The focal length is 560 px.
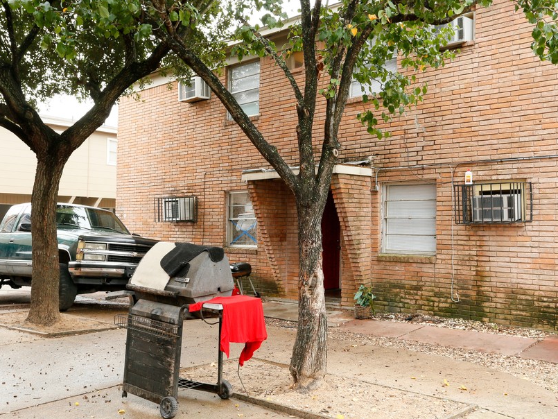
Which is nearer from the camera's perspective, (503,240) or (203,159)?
(503,240)

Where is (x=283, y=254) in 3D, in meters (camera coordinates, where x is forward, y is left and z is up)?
(11.62, -0.10, -0.95)

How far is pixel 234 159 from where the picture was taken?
12.4 metres

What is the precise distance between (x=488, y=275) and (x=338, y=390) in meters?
4.29

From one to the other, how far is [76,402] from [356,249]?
5674mm

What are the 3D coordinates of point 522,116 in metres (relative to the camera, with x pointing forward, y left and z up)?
(8.36, -3.71, 1.42)

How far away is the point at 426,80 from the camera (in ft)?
31.0

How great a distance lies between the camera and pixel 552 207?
802 cm

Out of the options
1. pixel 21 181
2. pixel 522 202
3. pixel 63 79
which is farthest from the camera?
pixel 21 181

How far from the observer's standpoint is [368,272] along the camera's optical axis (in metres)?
9.98

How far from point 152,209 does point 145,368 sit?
32.2ft

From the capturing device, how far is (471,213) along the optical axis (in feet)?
28.7

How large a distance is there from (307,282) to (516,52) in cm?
550

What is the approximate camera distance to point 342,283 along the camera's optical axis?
34.3 ft

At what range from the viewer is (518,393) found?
5422 mm

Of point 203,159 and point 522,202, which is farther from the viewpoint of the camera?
point 203,159

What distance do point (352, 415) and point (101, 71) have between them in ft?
26.9

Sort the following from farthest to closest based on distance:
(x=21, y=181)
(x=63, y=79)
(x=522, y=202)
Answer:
(x=21, y=181)
(x=63, y=79)
(x=522, y=202)

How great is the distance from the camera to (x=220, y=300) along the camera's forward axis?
5085 mm

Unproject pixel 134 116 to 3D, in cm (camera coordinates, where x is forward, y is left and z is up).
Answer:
(1521, 391, 253)

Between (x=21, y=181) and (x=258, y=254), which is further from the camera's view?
(x=21, y=181)

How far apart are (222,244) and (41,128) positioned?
499 centimetres

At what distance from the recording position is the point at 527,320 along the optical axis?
8.19 m
